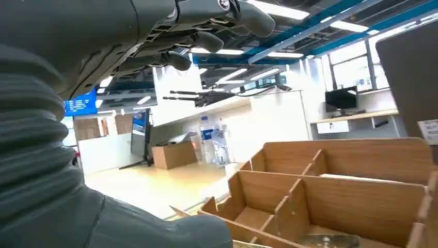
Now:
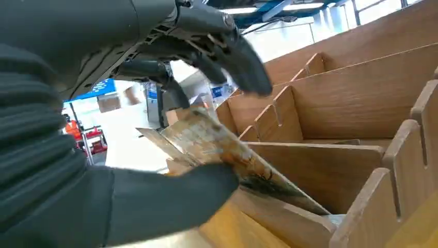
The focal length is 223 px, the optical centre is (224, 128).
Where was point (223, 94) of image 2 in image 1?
[213, 137]
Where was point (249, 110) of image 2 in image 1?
[259, 187]
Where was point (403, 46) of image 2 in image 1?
[391, 163]
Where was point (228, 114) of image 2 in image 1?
[238, 185]
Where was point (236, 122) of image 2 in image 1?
[246, 193]
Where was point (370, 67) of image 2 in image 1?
[371, 186]
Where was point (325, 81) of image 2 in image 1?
[334, 185]
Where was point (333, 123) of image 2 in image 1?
[339, 218]
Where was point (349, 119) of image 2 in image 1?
[352, 219]
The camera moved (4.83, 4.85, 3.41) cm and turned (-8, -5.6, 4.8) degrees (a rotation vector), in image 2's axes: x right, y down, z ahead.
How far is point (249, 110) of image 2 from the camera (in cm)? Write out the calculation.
Match in image 1: (259, 187)
Lens distortion: small
Without the rotation = (259, 187) rotated by (8, 5.6, -4.8) degrees = (284, 152)
Shift in y = 152 − 110 = 42 px
Pixels from centre = 152 − 128 = 24 px
Depth = (focal length × move down − pixels from centre × move ahead) ÷ shift = (223 × 4.85 − 24 × 3.41) ÷ 42 = (1081.55 − 81.84) ÷ 42 = 999.71 ÷ 42 = 23.8 cm
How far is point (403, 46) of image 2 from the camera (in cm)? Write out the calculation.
Match in image 1: (391, 163)
Lens distortion: small
Without the rotation = (391, 163) rotated by (8, 5.6, -4.8) degrees = (427, 117)
Shift in y = 117 − 46 = 71 px
Pixels from centre = 117 − 128 = -11 px
Depth = (focal length × move down − pixels from centre × move ahead) ÷ shift = (223 × 4.85 − (-11) × 3.41) ÷ 71 = (1081.55 − (-37.51)) ÷ 71 = 1119.06 ÷ 71 = 15.8 cm
